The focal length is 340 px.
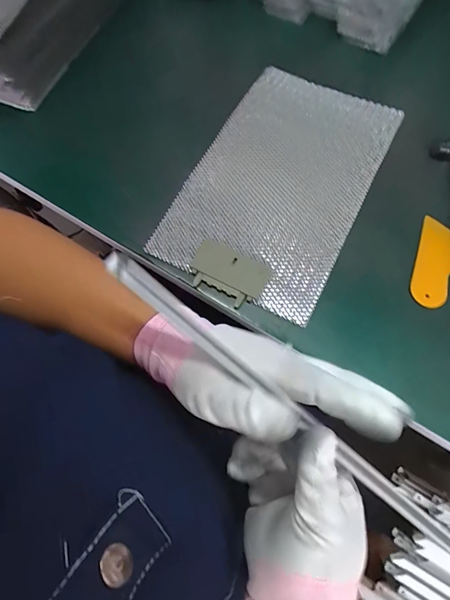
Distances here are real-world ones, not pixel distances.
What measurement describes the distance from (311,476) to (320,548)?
3.7 centimetres

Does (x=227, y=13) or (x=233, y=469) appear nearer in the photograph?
(x=233, y=469)

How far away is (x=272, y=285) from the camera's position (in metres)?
0.372

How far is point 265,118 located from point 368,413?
1.397ft

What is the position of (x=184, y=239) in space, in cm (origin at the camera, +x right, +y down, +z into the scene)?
(-4.7, -7.0, 39.3)

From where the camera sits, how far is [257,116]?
1.540 feet

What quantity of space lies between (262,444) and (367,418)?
85 millimetres

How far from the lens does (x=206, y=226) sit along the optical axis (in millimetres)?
401

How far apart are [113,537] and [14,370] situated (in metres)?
0.119

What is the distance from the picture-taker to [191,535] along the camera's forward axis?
22.0cm

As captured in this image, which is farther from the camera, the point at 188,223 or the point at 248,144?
the point at 248,144

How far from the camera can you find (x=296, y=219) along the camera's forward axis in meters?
0.396

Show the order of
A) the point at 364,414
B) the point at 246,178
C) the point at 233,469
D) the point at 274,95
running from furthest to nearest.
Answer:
the point at 274,95 → the point at 246,178 → the point at 233,469 → the point at 364,414

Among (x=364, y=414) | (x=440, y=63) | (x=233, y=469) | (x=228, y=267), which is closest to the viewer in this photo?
(x=364, y=414)

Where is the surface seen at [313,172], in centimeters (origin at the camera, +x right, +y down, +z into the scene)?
(11.3, -16.2, 43.1)

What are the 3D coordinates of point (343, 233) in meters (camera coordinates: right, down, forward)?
(0.137, -0.077, 0.390)

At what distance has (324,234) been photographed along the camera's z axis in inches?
15.23

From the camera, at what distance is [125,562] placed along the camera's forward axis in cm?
14.2

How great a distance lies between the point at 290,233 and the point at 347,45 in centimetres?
36.7

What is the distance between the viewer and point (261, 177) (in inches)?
16.60

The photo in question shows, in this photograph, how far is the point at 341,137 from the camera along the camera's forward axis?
44.7 centimetres

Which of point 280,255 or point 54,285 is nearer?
point 54,285

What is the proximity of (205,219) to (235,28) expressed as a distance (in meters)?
0.505
